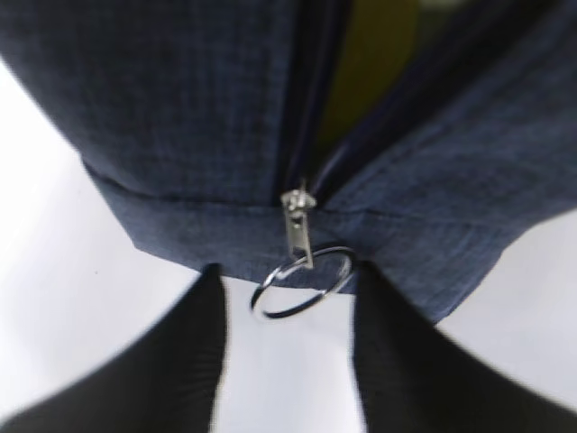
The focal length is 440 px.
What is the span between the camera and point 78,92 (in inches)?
2.55

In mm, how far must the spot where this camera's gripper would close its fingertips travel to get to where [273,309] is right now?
72

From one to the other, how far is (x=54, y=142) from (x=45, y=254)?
0.213 feet

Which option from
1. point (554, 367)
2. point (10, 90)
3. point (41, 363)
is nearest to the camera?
point (554, 367)

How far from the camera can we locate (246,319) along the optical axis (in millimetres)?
191

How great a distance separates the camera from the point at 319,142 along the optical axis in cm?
7.9

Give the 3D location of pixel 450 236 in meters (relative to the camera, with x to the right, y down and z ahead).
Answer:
(0.036, 0.008, 0.100)

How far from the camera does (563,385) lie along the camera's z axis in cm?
15.8

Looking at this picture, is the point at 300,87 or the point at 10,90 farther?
the point at 10,90

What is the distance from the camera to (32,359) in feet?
0.678

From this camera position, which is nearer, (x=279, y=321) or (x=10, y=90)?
(x=279, y=321)

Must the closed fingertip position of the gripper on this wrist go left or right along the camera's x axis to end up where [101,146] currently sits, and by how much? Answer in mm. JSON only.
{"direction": "left", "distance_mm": 32}

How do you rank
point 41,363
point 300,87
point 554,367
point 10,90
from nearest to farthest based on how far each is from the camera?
1. point 300,87
2. point 554,367
3. point 41,363
4. point 10,90

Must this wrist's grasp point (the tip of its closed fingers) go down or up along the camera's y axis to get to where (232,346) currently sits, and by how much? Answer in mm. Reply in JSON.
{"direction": "down", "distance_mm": 37}

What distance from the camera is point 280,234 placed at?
0.348 feet

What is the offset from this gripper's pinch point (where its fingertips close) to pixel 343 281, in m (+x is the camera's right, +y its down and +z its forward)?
(0.017, -0.001, 0.012)

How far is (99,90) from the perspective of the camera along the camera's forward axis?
0.064m

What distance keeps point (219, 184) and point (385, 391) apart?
5.1 centimetres

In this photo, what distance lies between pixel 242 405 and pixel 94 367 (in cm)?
7.1

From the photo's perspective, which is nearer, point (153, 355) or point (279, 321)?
point (153, 355)

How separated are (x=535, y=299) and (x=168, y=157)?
154 mm

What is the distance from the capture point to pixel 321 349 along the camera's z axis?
0.592ft

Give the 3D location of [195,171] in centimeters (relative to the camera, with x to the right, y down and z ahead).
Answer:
(-1.8, -0.5, 8.3)

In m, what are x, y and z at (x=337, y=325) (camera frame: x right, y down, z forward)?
(0.019, 0.052, 0.182)

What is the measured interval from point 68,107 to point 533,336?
0.171m

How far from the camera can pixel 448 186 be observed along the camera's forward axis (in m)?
0.074
